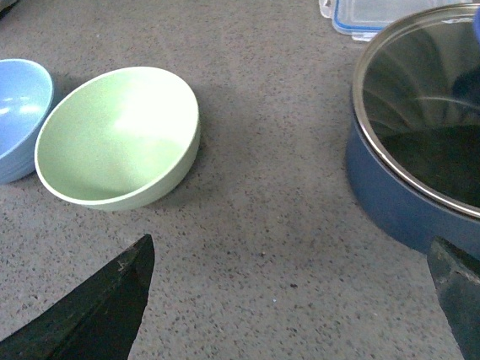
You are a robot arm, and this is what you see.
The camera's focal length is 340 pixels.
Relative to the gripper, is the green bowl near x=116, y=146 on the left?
yes
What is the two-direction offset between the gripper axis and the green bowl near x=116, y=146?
left by 14.7 centimeters, down by 7.6 centimeters
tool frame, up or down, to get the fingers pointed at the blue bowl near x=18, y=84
down
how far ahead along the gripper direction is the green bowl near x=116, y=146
22.2 centimeters
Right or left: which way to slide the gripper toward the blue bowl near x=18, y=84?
left
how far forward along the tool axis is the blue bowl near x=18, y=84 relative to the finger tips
26.7 centimeters
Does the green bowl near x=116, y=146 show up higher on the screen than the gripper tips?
yes
